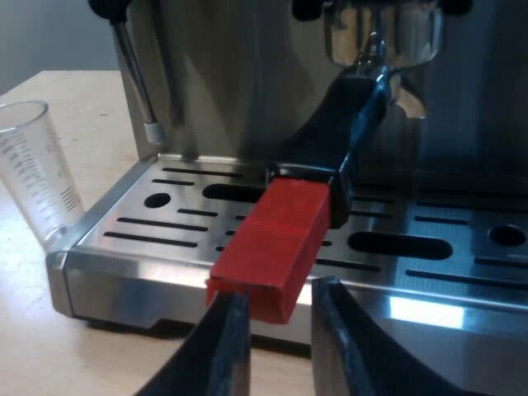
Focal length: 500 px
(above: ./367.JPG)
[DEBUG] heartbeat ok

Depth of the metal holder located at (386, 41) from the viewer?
From the lens, the metal holder located at (386, 41) is about 8.9 in away.
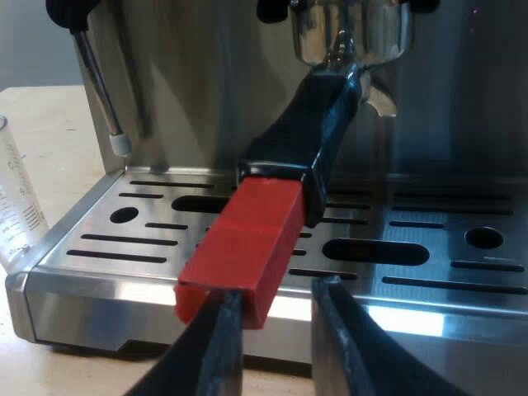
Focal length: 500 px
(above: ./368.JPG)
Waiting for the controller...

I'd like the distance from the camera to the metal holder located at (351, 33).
The image puts the metal holder located at (351, 33) at a depth of 8.7 in.
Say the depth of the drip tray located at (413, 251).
From where the picture was taken, the drip tray located at (413, 251) is about 10.8 in away.
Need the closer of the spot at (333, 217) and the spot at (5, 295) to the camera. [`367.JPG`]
Of the two, the spot at (333, 217) and the spot at (5, 295), the one nearest the camera is the spot at (333, 217).
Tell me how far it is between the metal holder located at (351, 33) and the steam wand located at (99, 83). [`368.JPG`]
A straight line from the metal holder located at (351, 33) to the steam wand located at (99, 83) would be 7.4 in long.
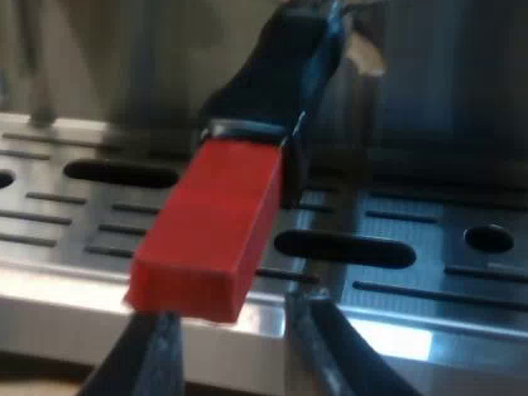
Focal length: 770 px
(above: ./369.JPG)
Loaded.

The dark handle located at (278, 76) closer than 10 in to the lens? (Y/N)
Y
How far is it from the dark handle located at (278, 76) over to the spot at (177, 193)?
The distance separating the dark handle located at (278, 76) and the spot at (177, 193) is roughly 2.1 in.
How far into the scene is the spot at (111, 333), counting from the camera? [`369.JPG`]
Seen from the camera, the spot at (111, 333) lies at a depth of 11.6 in.
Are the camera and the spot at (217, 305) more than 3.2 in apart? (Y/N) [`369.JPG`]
Y
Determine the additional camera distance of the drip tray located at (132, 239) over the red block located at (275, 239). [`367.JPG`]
Taking the red block located at (275, 239) as the reference, the drip tray located at (132, 239) is farther away by 7.2 in.
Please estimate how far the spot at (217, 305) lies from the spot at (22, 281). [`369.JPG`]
A string stretched from the spot at (217, 305) to the spot at (22, 281) would measure 7.0 in.
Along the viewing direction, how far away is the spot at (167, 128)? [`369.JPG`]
Along the camera's viewing axis, the spot at (167, 128) is 15.3 in out.
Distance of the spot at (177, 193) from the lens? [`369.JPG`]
In camera coordinates, the spot at (177, 193) has a depth of 6.5 in.
